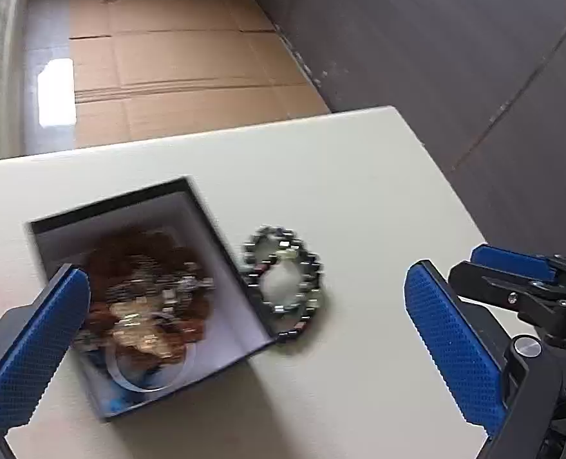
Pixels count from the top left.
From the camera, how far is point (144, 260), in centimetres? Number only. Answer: 24.7
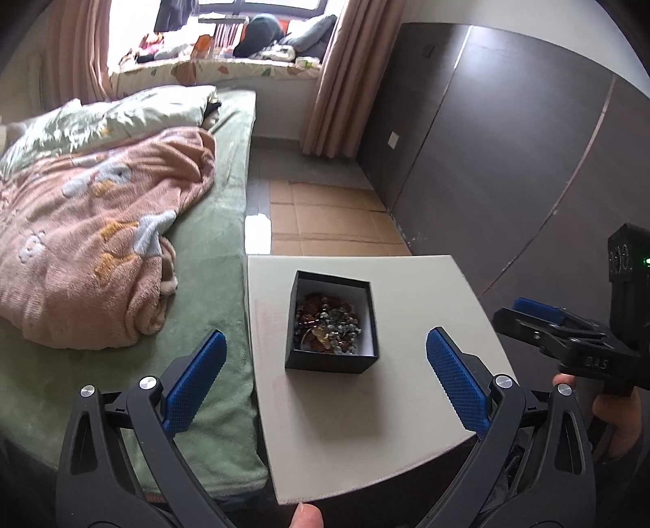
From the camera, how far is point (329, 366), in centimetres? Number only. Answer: 28.7
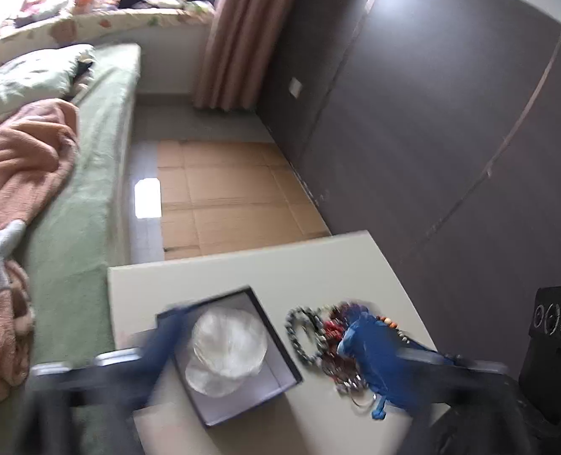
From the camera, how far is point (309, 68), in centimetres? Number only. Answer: 114.0
